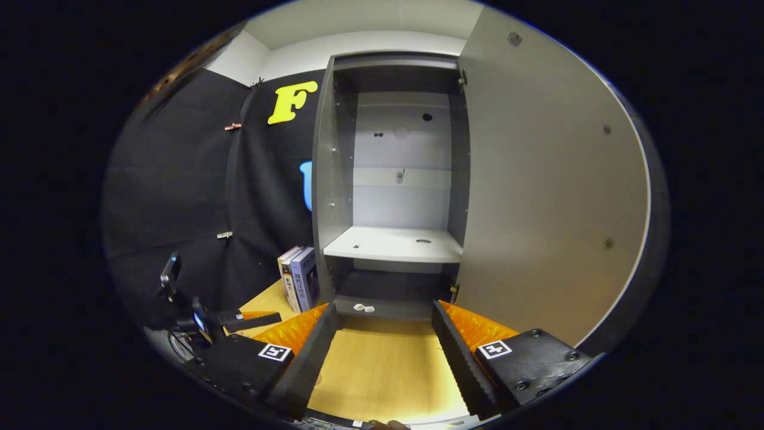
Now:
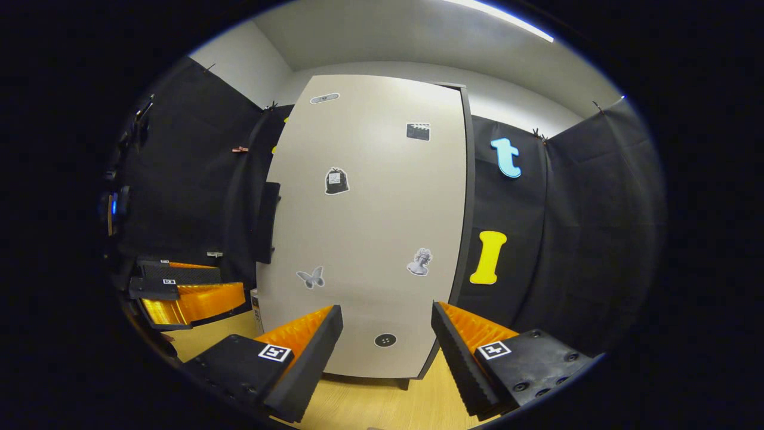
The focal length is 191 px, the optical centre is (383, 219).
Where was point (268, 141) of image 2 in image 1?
[261, 113]
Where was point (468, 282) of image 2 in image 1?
hidden
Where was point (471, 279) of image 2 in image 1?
hidden
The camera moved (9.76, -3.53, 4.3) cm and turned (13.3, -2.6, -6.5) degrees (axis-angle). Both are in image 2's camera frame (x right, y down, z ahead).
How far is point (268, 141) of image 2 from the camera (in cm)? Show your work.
In image 1: (261, 113)
Lens distortion: too large to triangulate
Estimated depth ≈ 90.3 cm
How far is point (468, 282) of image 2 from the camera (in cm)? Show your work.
In image 1: hidden, so can't triangulate
Estimated depth ≈ 80.8 cm
